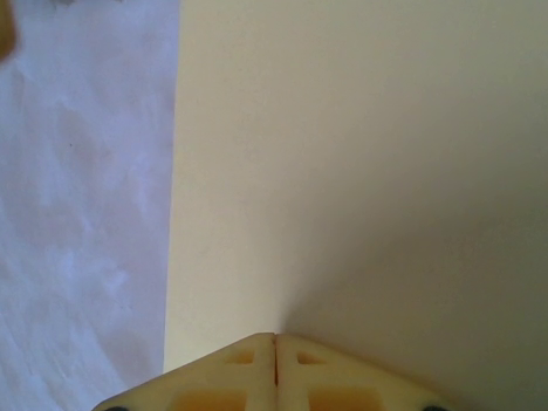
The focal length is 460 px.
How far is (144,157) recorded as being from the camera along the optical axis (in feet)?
0.377

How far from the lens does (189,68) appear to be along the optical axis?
98 millimetres

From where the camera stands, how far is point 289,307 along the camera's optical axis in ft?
0.301

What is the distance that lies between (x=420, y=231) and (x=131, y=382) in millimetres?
107

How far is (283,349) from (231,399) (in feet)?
0.048

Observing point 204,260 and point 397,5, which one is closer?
point 397,5

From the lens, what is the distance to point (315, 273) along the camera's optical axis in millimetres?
86

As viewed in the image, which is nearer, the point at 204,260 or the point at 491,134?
the point at 491,134

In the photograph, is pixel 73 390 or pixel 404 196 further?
pixel 73 390

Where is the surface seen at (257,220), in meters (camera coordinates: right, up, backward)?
(-0.003, -0.003, -0.093)

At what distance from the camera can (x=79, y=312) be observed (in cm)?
15.5

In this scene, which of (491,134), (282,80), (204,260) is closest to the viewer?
(491,134)

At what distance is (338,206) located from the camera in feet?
0.262

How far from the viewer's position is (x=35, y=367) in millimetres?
192

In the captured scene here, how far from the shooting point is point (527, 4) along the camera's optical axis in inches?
2.21

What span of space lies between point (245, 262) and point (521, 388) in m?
0.054

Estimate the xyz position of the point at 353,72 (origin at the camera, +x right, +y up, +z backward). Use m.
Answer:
(0.013, 0.021, -0.073)

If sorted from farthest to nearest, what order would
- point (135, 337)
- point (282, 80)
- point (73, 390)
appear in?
1. point (73, 390)
2. point (135, 337)
3. point (282, 80)

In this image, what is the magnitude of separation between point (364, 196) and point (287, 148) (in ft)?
0.058

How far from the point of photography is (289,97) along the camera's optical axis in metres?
0.082

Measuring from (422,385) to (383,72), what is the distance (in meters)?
0.051

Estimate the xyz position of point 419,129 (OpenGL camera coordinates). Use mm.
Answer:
(22, 11, -68)

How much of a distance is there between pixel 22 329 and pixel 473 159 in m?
0.194
